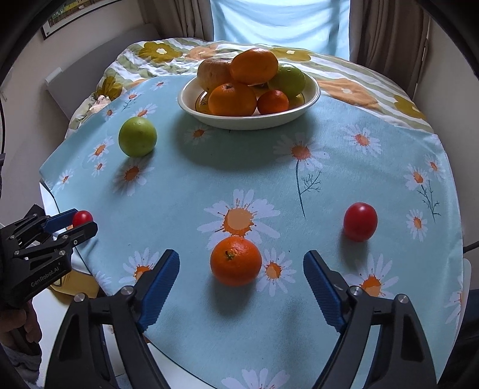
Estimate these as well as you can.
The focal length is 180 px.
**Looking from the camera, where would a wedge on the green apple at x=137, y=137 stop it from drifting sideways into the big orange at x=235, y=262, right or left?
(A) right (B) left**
A

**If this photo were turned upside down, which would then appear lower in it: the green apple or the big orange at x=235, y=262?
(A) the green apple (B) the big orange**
A

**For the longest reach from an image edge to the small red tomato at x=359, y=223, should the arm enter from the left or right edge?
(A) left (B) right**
A

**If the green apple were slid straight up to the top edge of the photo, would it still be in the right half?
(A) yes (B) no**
B

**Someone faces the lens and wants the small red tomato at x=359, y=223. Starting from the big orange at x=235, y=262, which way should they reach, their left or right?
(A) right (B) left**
B

